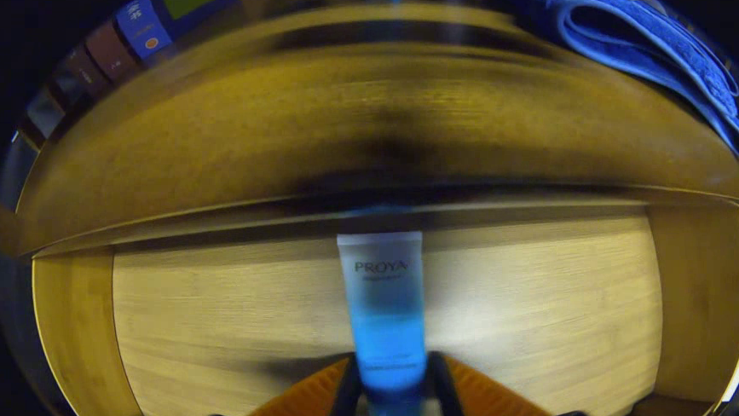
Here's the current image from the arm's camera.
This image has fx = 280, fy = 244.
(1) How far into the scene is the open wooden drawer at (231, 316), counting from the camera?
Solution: ~5.9 inches.
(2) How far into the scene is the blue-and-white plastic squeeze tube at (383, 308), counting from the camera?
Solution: ~4.4 inches.
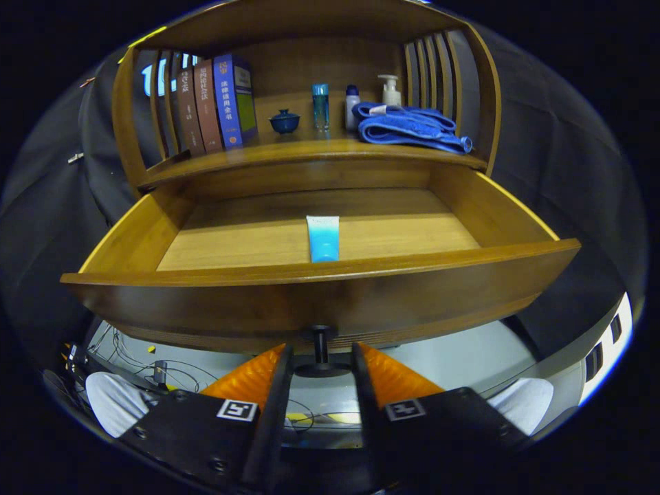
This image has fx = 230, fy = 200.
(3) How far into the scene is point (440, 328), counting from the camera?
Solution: ~5.9 inches.
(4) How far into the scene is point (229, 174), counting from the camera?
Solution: ~14.4 inches.
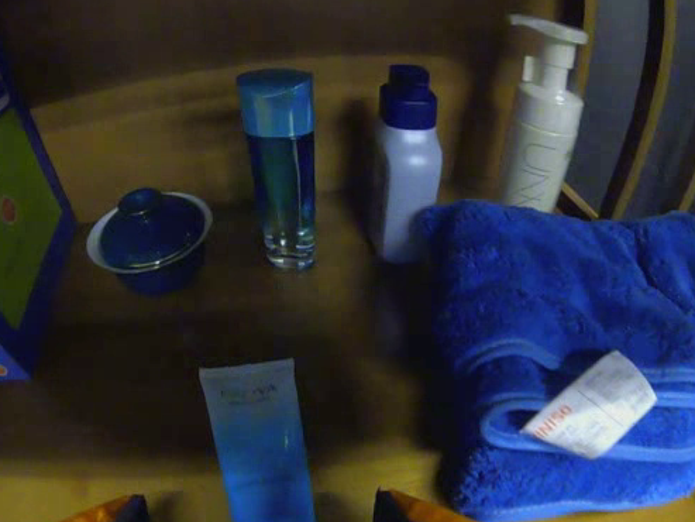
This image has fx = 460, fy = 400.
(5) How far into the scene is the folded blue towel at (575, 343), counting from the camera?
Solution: ~6.3 inches.
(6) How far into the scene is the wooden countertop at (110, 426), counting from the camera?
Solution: ~7.6 inches.
